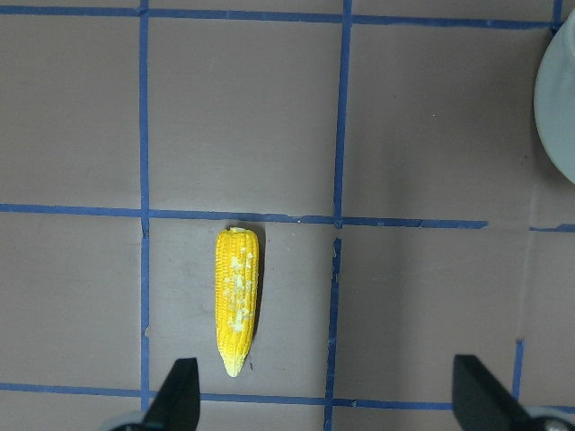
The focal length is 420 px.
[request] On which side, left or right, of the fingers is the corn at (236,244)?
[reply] Looks like left.
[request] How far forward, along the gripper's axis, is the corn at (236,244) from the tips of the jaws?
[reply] About 12.5 in, forward only.
